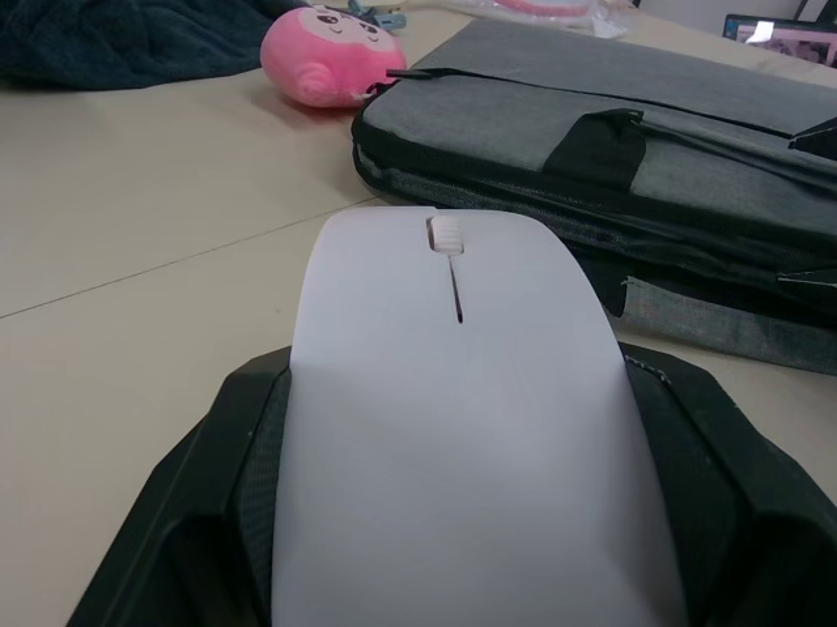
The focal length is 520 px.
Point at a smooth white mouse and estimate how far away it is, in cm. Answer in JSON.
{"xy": [468, 483], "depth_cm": 7.2}
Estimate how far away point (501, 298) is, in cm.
9.7
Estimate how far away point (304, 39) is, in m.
0.31
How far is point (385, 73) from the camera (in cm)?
31.8
